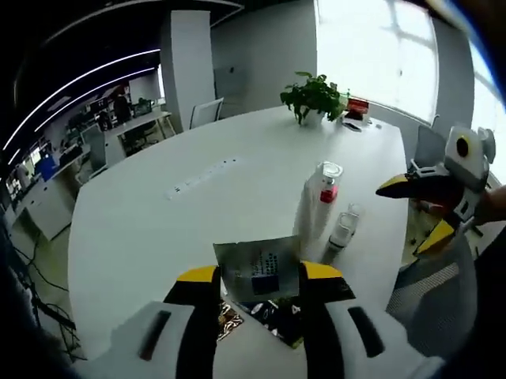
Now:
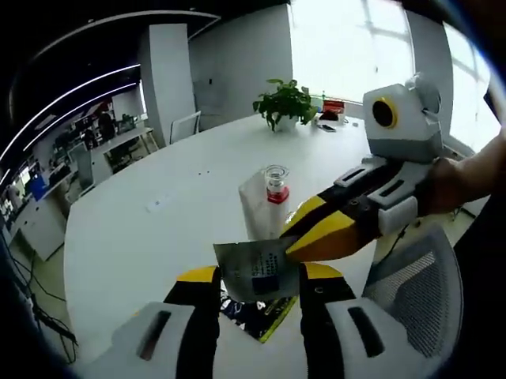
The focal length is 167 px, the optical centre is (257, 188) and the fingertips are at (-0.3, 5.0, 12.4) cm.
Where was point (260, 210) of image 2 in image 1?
[313, 208]
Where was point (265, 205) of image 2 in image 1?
[317, 204]
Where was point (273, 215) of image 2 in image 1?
[319, 215]
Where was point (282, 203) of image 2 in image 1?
[332, 202]
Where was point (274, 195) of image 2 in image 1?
[325, 193]
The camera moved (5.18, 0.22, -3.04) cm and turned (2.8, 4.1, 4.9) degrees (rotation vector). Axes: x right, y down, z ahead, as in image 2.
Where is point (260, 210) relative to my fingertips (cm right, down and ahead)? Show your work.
Match in image 1: (313, 208)
Lens distortion: small
Corrected for the turn = (313, 208) rotated by (-2.8, -4.1, -4.9) degrees = (302, 212)
Parallax in x = 302 − 260 = 42 px
Pixels from centre = 302 − 257 = 45 px
Depth = (focal length × move right − pixels from centre × move ahead) ÷ parallax = (167 × 5.18 − 45 × (-3.04)) ÷ 42 = (865.06 − (-136.8)) ÷ 42 = 1001.86 ÷ 42 = 23.9 cm
Right of the camera = (x − centre x) × depth ÷ focal length = (260 − 257) × 23.9 ÷ 167 = 0.4 cm
Down from the camera = (y − centre y) × depth ÷ focal length = (210 − 188) × 23.9 ÷ 167 = 3.1 cm
From the fingertips = (right, down, depth) − fingertips = (0.4, 3.1, 23.9) − (-0.3, 5.0, 12.4) = (0.7, -1.9, 11.5) cm
Is that point where the fingertips would close? no
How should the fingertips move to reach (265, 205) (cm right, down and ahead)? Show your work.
Match in image 1: (317, 204)
Lens distortion: small
Corrected for the turn = (317, 204) rotated by (-2.8, -4.1, -4.9) degrees = (306, 207)
Parallax in x = 306 − 265 = 41 px
Pixels from centre = 306 − 257 = 49 px
Depth = (focal length × move right − pixels from centre × move ahead) ÷ parallax = (167 × 5.18 − 49 × (-3.04)) ÷ 41 = (865.06 − (-148.96)) ÷ 41 = 1014.02 ÷ 41 = 24.7 cm
Right of the camera = (x − centre x) × depth ÷ focal length = (265 − 257) × 24.7 ÷ 167 = 1.2 cm
Down from the camera = (y − centre y) × depth ÷ focal length = (205 − 188) × 24.7 ÷ 167 = 2.5 cm
From the fingertips = (right, down, depth) − fingertips = (1.2, 2.5, 24.7) − (-0.3, 5.0, 12.4) = (1.5, -2.5, 12.3) cm
Is that point where the fingertips would close? no
